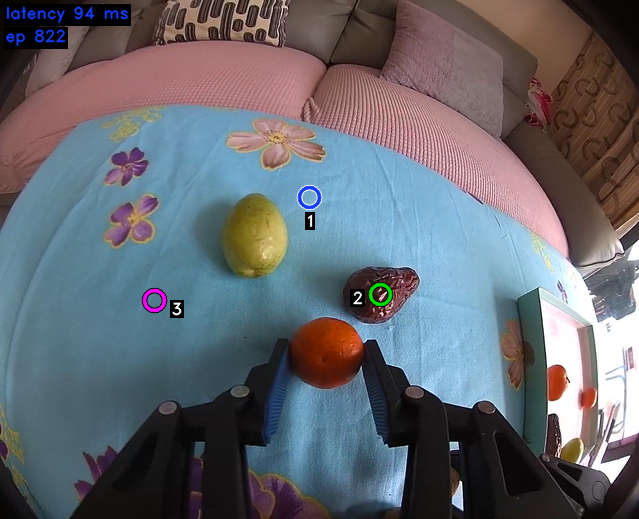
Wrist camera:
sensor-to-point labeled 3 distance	11.2 cm.
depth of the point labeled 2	13.3 cm.
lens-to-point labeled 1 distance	17.6 cm.
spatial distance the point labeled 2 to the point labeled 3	12.7 cm.
